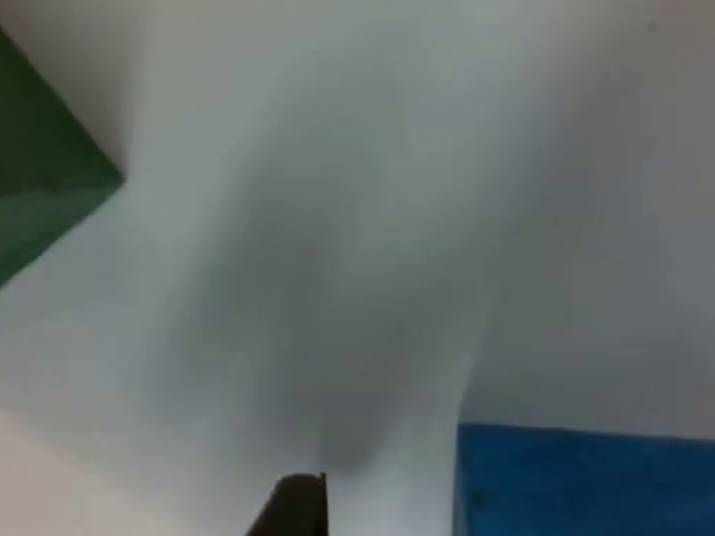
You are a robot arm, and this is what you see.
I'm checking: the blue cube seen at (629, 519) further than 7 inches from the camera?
no
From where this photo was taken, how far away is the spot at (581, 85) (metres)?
0.130 metres
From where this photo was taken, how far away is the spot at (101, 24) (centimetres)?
13.6 centimetres
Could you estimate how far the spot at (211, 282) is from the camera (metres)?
0.138 metres
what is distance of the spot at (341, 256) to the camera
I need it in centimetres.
13.6 centimetres
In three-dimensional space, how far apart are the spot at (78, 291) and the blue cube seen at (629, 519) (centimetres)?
9.1 centimetres
